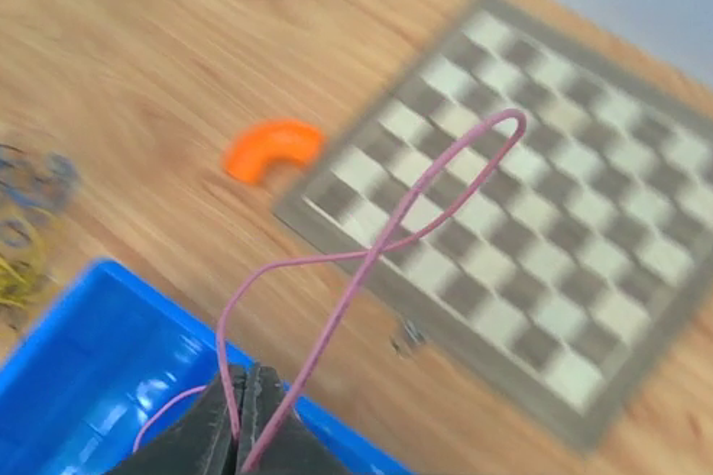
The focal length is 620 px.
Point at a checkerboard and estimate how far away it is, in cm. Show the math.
Location: (554, 284)
Edges: (390, 91), (690, 313)
Apparent span = √((690 - 390)² + (313 - 91)²) = 373 px
Actual span ≈ 28.4 cm
Depth = focal length × actual span / apparent span = 620 × 28.4 / 373 = 47.2 cm
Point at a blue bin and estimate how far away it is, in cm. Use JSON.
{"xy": [116, 352], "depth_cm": 46.5}
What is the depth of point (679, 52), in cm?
52.2
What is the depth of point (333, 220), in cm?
48.4
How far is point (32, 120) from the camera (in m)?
0.564
